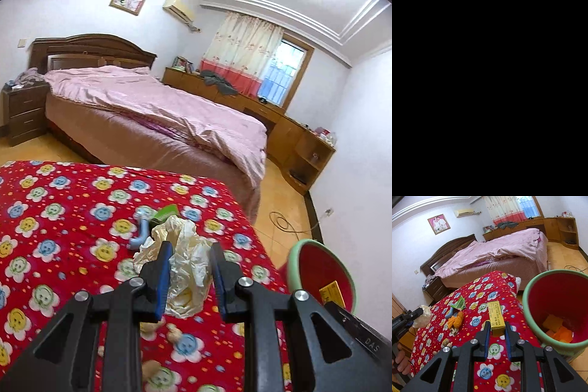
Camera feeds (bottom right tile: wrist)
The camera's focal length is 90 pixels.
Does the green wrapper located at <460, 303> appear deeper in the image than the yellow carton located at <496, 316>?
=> Yes
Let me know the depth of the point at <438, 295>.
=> 179.9 centimeters
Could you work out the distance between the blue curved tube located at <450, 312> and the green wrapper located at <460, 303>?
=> 5.6 centimeters
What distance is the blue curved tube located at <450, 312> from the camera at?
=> 33.3 centimeters
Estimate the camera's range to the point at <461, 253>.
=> 213.6 centimeters
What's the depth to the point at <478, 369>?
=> 14.6 centimeters
